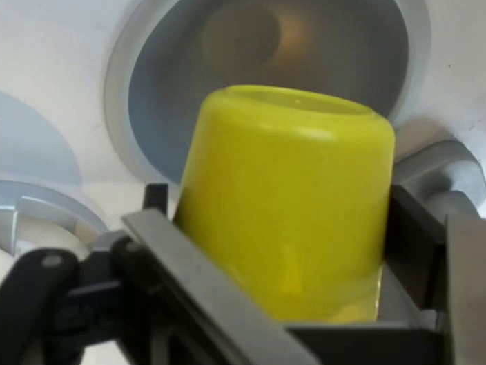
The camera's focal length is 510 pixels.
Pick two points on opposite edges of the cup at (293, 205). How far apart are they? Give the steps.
True size ≈ 5.5 cm
Edges: (179, 193), (386, 215)
Size in pixels = √((386 − 179)² + (215 − 193)²) = 208 px
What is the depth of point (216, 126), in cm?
12.8
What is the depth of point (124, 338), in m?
0.115
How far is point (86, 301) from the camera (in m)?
0.108
